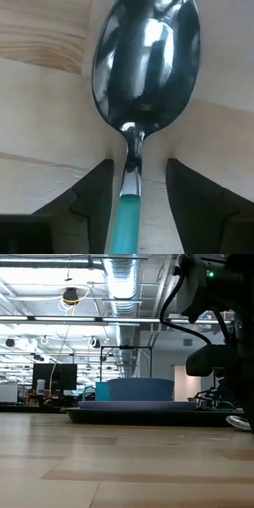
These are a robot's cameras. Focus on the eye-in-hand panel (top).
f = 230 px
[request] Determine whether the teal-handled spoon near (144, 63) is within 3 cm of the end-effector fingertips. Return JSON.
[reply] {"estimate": false}
